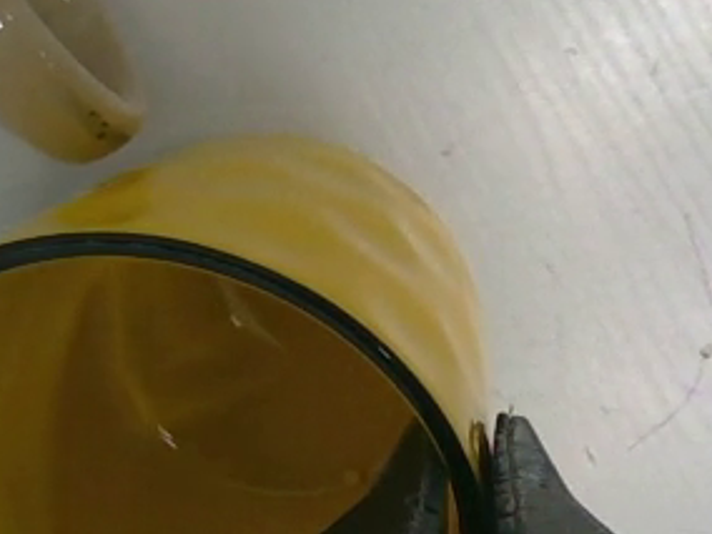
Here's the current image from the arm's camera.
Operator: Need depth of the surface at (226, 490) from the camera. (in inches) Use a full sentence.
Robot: The distance from the camera to the surface at (226, 490) is 7.9in.
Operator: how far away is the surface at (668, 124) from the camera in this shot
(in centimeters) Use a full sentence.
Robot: The range from the camera to the surface at (668, 124) is 22.2cm.
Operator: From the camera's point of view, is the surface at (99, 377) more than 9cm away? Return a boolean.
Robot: true
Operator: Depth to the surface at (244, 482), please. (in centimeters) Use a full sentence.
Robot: The surface at (244, 482) has a depth from the camera of 20.2cm.
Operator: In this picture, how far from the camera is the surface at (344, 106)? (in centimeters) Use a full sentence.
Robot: In this image, the depth of the surface at (344, 106) is roughly 22.6cm.
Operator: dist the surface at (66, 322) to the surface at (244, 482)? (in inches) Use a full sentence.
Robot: In the real scene, the surface at (66, 322) and the surface at (244, 482) are separated by 2.1in, point to point.
